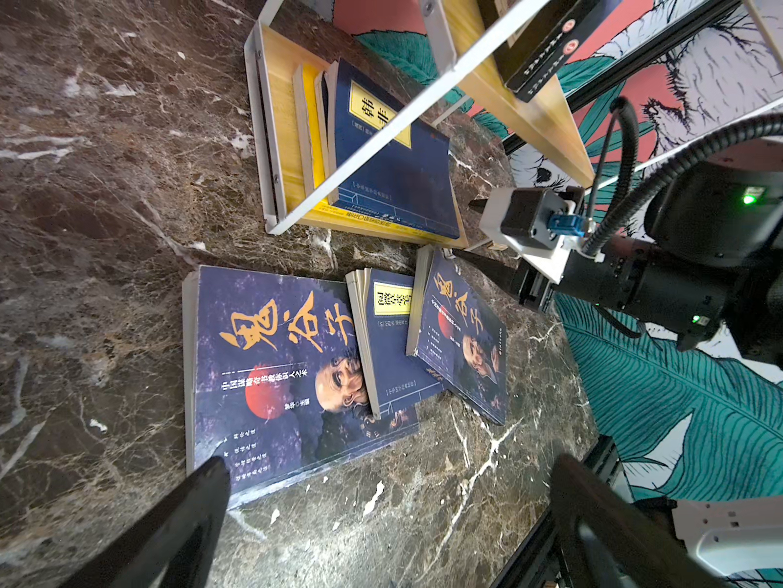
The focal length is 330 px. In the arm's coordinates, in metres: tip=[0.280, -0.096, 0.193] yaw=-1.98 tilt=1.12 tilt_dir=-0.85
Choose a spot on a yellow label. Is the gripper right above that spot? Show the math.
Yellow label: at (365, 107)
Where the gripper would land: (196, 475)
Error right in the image ≈ 0.059 m
Error up in the image ≈ 0.302 m
Image right, in the arm's axes = (cos(yaw), sin(yaw)) = (cos(-1.98), sin(-1.98)) = (-0.398, -0.917)
Image up, in the arm's axes = (-sin(yaw), cos(yaw)) = (0.917, -0.398)
Move = error right * image right + error up * image up = 0.059 * (-0.398, -0.917) + 0.302 * (0.917, -0.398) = (0.253, -0.174) m
New position = tip + move = (0.280, -0.096) + (0.253, -0.174) = (0.533, -0.270) m
Distance to move = sqrt(0.253^2 + (-0.174)^2) = 0.307 m
Lined up (within 0.02 m)? 0.307 >= 0.02, so no
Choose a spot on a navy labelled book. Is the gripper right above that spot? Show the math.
Navy labelled book: at (277, 411)
Where the gripper would land: (196, 475)
Error right in the image ≈ 0.042 m
Error up in the image ≈ 0.039 m
Image right, in the arm's axes = (cos(yaw), sin(yaw)) = (cos(-1.98), sin(-1.98)) = (-0.398, -0.917)
Image up, in the arm's axes = (-sin(yaw), cos(yaw)) = (0.917, -0.398)
Move = error right * image right + error up * image up = 0.042 * (-0.398, -0.917) + 0.039 * (0.917, -0.398) = (0.019, -0.054) m
New position = tip + move = (0.280, -0.096) + (0.019, -0.054) = (0.299, -0.150) m
Distance to move = sqrt(0.019^2 + (-0.054)^2) = 0.057 m
Lined up (within 0.02 m)? 0.057 >= 0.02, so no
